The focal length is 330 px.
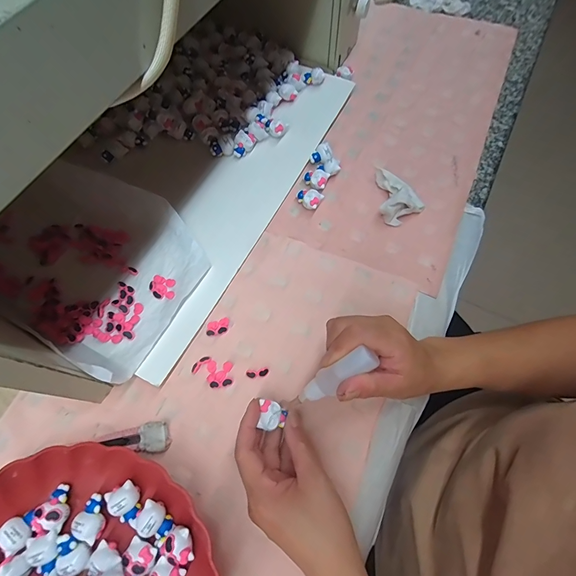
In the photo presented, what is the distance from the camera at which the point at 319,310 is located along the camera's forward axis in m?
0.383

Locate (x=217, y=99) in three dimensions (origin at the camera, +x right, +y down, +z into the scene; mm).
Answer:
(-105, -281, 493)

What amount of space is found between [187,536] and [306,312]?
0.234 meters

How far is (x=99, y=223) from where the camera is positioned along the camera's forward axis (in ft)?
1.346

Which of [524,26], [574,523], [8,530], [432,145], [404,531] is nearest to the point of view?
[574,523]

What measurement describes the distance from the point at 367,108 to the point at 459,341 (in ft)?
1.304

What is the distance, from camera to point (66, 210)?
404mm

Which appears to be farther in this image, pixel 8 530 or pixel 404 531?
pixel 404 531

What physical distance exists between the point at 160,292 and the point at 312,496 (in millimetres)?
252

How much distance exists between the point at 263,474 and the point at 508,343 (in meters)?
0.267

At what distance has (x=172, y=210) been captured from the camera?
40.8 centimetres

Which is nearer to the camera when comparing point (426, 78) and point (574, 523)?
point (574, 523)

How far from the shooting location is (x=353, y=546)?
25.0 centimetres

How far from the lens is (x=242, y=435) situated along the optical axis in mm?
281

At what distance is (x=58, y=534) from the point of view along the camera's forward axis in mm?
284

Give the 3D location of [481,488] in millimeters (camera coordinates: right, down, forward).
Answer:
(170, 176, 291)

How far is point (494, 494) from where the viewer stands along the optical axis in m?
0.272

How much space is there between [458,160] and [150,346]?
1.552ft

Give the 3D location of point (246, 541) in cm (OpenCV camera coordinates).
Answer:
(-3.7, 22.1, 28.9)

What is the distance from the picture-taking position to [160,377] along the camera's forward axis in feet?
1.123

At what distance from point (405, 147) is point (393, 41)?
0.277 meters

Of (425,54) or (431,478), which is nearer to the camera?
(431,478)

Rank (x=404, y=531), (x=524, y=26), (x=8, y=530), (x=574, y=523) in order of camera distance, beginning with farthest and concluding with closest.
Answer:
(x=524, y=26) → (x=404, y=531) → (x=8, y=530) → (x=574, y=523)
